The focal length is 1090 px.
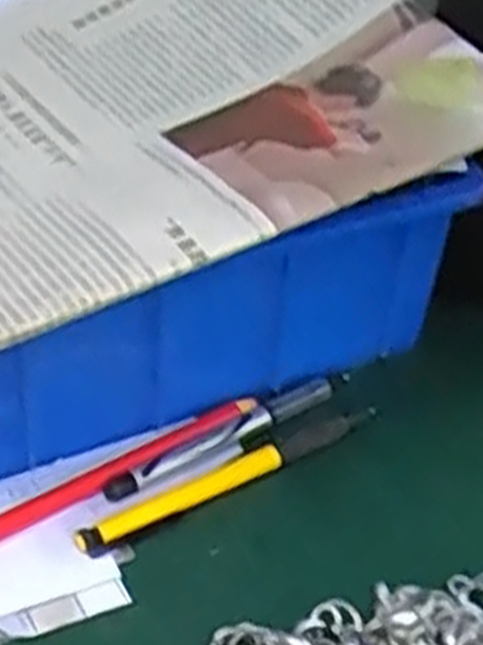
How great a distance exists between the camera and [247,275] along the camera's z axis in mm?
417

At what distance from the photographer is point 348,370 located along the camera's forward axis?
47.6cm

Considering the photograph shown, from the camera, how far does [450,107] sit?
0.41 meters

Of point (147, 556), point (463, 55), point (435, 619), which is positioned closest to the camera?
point (435, 619)

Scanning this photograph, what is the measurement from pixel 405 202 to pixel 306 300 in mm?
52

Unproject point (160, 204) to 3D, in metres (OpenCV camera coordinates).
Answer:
(-0.028, -0.040, 0.379)

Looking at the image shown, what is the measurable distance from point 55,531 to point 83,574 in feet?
0.07

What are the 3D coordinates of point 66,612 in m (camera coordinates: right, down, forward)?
(-0.061, 0.101, 0.367)

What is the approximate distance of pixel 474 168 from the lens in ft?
1.44

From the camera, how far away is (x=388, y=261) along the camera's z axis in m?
0.45

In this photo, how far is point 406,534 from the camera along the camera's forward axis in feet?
1.30

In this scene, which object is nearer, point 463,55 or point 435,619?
point 435,619

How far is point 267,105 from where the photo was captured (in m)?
0.43

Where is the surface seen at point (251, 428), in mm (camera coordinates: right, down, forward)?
(4, 43, 438)

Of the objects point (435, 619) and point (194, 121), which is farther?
point (194, 121)

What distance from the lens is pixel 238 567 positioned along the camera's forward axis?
0.39 metres

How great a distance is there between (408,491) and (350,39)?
175 mm

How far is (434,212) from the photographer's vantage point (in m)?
0.44

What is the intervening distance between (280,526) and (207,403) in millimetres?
68

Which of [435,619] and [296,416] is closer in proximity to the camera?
[435,619]

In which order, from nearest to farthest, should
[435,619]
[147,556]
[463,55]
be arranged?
1. [435,619]
2. [147,556]
3. [463,55]

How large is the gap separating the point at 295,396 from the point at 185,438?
0.06m

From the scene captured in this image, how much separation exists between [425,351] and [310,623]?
0.17 m
